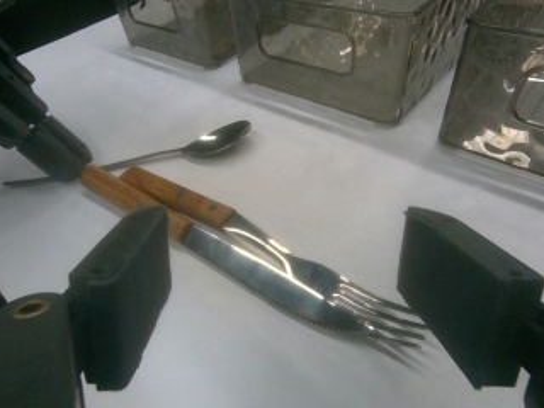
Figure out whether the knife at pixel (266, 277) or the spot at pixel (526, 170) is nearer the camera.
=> The knife at pixel (266, 277)
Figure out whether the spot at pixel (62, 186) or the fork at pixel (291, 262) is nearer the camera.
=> The fork at pixel (291, 262)
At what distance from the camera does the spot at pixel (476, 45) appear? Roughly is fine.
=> 20 centimeters
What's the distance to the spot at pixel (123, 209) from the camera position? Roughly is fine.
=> 23 centimeters
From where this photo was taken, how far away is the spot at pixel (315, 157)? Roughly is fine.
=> 25 centimeters
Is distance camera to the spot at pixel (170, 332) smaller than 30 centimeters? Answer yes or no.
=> Yes
